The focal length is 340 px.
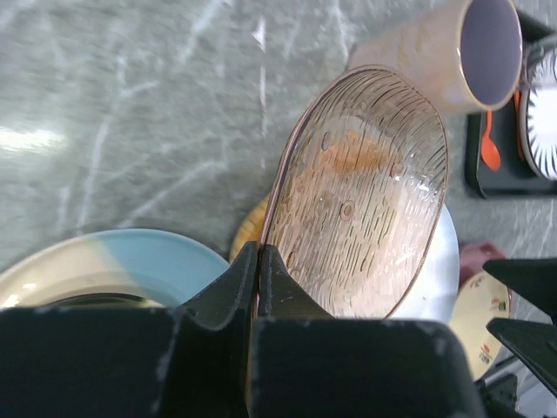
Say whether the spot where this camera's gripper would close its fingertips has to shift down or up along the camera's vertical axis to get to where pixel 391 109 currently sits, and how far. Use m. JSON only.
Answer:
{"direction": "up", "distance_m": 0.074}

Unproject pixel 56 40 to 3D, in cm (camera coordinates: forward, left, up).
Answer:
(21.0, 13.8, 10.6)

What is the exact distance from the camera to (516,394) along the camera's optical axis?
559 millimetres

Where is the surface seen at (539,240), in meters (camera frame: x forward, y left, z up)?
(0.571, -0.444, -0.050)

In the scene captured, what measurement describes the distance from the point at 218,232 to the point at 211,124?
0.086 m

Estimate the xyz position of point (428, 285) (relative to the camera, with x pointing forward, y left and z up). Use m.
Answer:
(0.323, -0.144, -0.070)

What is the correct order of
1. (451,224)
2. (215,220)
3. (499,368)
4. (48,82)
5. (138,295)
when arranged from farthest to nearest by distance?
(499,368) > (451,224) > (215,220) > (138,295) > (48,82)

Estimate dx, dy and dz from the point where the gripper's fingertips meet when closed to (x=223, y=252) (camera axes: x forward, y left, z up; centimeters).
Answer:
(13.2, 3.9, -1.7)

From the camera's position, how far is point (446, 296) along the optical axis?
12.75 inches

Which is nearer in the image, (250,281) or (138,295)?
(250,281)

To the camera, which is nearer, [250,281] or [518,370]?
[250,281]

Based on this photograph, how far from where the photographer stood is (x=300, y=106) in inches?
11.99

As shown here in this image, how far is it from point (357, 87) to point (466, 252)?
352 mm

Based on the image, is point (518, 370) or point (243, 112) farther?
point (518, 370)

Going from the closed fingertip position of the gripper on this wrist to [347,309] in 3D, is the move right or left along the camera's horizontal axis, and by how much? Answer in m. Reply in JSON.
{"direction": "right", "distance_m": 0.048}

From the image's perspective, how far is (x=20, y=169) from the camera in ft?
0.679

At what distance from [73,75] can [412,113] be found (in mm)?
211

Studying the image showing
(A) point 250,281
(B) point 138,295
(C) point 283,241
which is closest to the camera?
(A) point 250,281

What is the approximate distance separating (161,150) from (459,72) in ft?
0.709

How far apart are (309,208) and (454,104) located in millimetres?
160

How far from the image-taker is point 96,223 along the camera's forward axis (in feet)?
0.758

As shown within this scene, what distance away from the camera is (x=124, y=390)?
29mm

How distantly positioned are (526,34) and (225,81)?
451 millimetres

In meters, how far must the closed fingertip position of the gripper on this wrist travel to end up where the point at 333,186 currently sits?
0.061

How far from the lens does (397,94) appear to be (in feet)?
0.599

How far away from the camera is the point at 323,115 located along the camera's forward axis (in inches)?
6.51

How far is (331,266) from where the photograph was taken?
196mm
